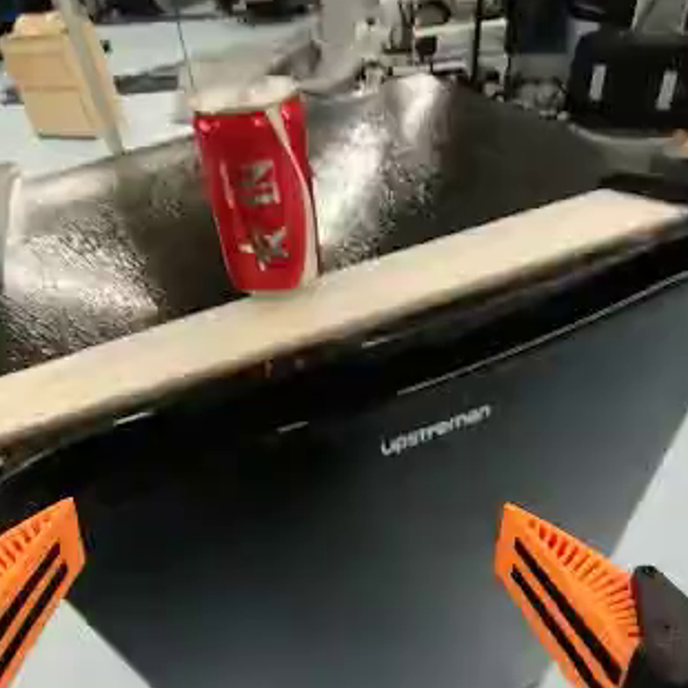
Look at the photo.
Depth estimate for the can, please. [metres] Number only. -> 0.269
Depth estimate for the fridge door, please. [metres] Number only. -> 0.334
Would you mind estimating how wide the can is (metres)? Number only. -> 0.055
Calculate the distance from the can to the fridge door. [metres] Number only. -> 0.194
